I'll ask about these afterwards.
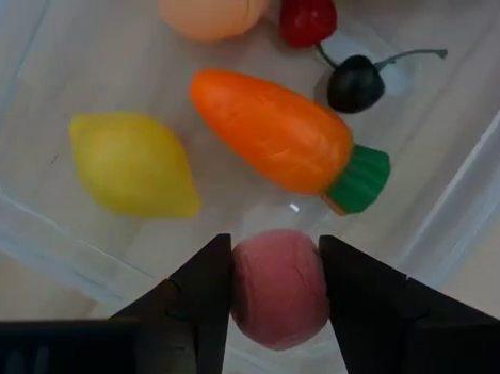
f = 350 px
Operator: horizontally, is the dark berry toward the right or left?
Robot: right
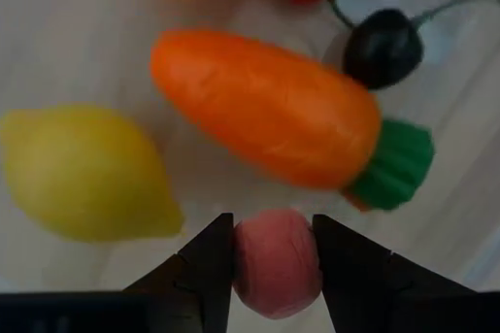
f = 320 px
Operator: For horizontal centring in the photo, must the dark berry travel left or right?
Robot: left
